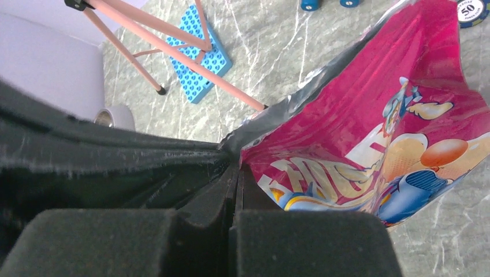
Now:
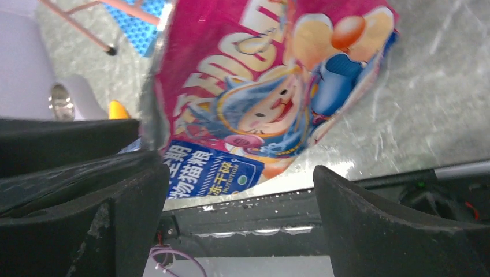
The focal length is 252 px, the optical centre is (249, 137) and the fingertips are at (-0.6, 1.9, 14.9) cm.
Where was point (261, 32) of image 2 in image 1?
[367, 166]
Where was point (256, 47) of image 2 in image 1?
[356, 175]
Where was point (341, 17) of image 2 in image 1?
[441, 138]
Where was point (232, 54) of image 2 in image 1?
[328, 170]
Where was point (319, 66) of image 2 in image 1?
[399, 178]
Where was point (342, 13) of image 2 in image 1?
[445, 136]
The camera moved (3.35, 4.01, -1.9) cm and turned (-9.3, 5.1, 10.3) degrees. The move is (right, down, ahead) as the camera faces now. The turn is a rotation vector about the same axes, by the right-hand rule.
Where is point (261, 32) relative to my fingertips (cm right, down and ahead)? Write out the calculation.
In image 1: (367, 166)
Lens distortion: small
Corrected for the turn = (367, 166) rotated by (9.3, -5.1, -10.3) degrees = (340, 106)
Parallax in x = 340 - 261 = 79 px
Pixels from centre = 340 - 249 = 91 px
Depth = (focal length · move right - pixels from centre · move ahead) / parallax = (252 · 3.35 - 91 · (-1.9)) / 79 = (844.2 - (-172.9)) / 79 = 1017.1 / 79 = 12.9 cm
Right of the camera = (x - centre x) · depth / focal length = (261 - 249) · 12.9 / 252 = 0.6 cm
Down from the camera = (y - centre y) · depth / focal length = (32 - 137) · 12.9 / 252 = -5.4 cm
From the fingertips = (right, down, depth) - fingertips = (0.6, -5.4, 12.9) - (-0.6, 1.9, 14.9) = (1.2, -7.3, -2.0) cm
If I closed now, would that point be between the fingertips? no
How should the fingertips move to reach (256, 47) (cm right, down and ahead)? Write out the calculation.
In image 1: (356, 175)
Lens distortion: small
Corrected for the turn = (356, 175) rotated by (9.3, -5.1, -10.3) degrees = (331, 116)
Parallax in x = 331 - 256 = 75 px
Pixels from centre = 331 - 249 = 82 px
Depth = (focal length · move right - pixels from centre · move ahead) / parallax = (252 · 3.35 - 82 · (-1.9)) / 75 = (844.2 - (-155.8)) / 75 = 1000 / 75 = 13.3 cm
Right of the camera = (x - centre x) · depth / focal length = (256 - 249) · 13.3 / 252 = 0.4 cm
Down from the camera = (y - centre y) · depth / focal length = (47 - 137) · 13.3 / 252 = -4.8 cm
From the fingertips = (right, down, depth) - fingertips = (0.4, -4.8, 13.3) - (-0.6, 1.9, 14.9) = (1.0, -6.7, -1.6) cm
If I closed now, would that point be between the fingertips? no
